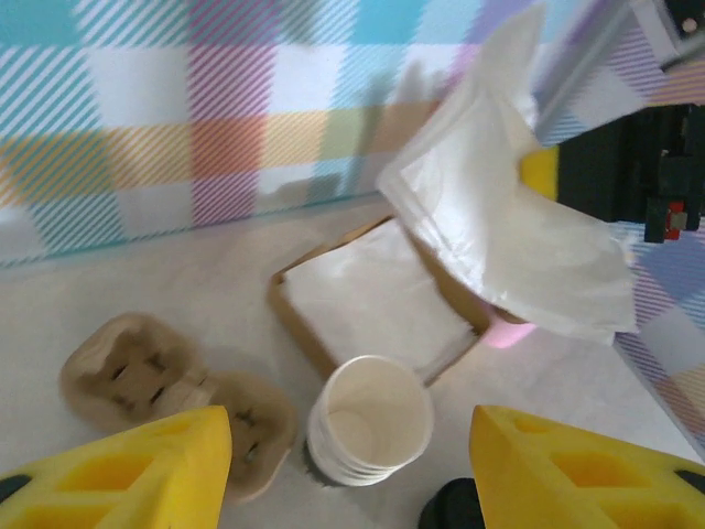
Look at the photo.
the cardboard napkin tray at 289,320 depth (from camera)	525 mm
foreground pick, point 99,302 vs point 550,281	point 550,281
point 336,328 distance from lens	528 mm
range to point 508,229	283 mm
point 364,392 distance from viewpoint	401 mm
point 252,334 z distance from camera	532 mm
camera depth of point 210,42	409 mm
